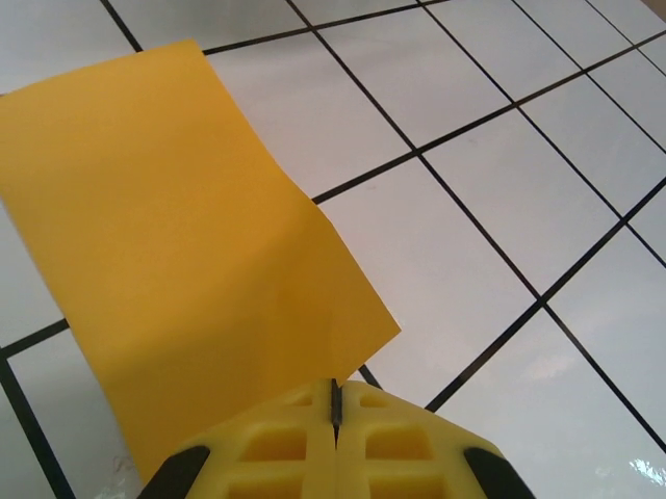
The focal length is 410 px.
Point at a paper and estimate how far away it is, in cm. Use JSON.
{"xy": [209, 291], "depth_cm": 15.7}
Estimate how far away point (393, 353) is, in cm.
16.8
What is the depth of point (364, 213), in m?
0.20
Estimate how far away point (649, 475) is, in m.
0.18
